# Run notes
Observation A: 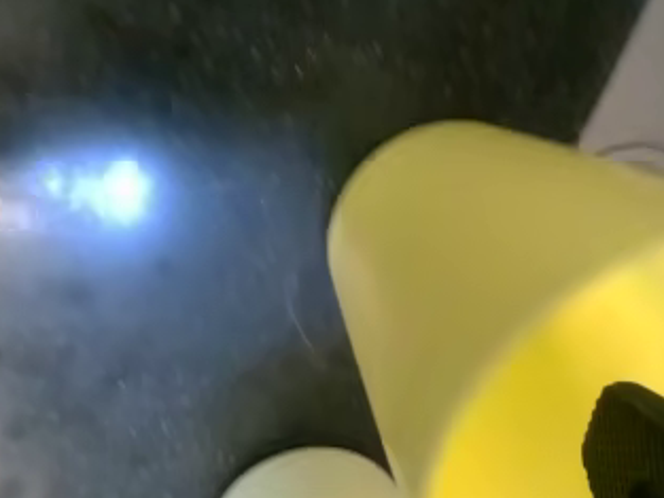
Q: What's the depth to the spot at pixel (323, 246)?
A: around 171 millimeters
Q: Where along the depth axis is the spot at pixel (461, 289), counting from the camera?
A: around 107 millimeters
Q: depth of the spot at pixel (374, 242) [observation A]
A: around 139 millimeters
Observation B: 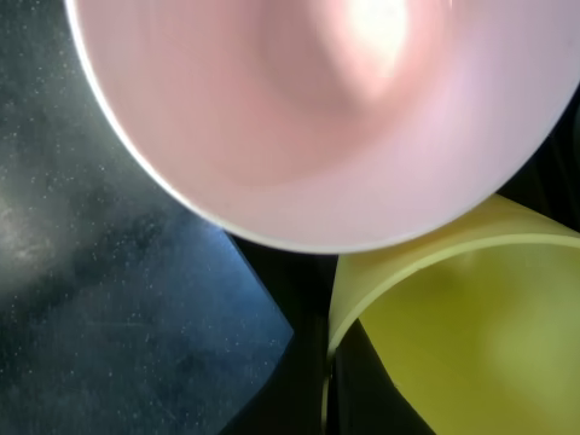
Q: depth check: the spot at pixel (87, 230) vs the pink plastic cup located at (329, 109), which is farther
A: the spot at pixel (87, 230)
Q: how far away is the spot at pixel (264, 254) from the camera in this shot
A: around 167 millimeters
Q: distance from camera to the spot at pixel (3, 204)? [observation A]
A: around 139 millimeters
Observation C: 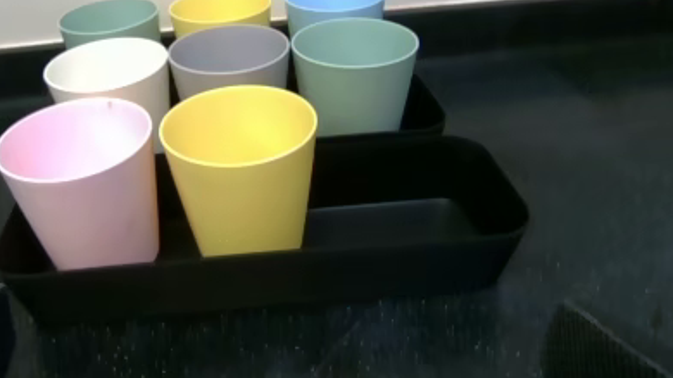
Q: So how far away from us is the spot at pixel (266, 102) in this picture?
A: around 298 millimeters
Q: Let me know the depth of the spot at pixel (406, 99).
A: around 374 millimeters
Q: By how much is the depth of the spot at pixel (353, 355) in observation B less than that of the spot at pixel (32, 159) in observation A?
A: 60 millimeters
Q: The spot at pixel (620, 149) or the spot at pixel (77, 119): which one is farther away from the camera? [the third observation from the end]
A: the spot at pixel (620, 149)
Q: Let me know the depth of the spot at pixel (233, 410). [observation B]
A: around 195 millimeters
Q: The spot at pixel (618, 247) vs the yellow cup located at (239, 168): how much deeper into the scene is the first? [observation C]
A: around 91 millimeters
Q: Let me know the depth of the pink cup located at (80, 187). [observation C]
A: around 235 millimeters
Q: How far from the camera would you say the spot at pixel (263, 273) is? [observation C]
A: around 265 millimeters
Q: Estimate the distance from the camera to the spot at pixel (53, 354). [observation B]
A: around 187 millimeters
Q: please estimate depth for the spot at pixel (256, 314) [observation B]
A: around 177 millimeters
